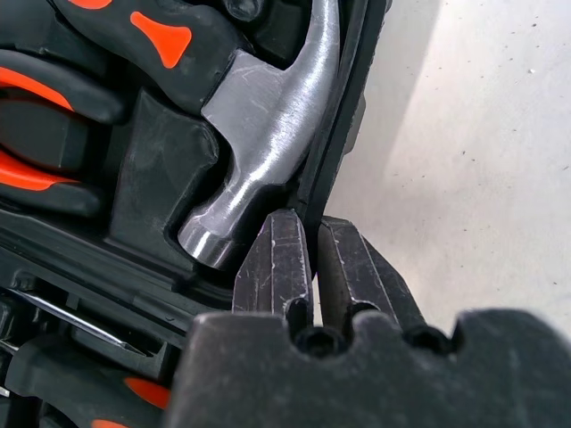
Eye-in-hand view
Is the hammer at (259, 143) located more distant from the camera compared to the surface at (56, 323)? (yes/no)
No
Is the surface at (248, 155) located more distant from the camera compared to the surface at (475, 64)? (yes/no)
No
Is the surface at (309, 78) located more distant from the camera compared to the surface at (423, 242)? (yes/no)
No
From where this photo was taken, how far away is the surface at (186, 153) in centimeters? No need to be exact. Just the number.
11
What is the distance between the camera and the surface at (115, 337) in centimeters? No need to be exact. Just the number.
13
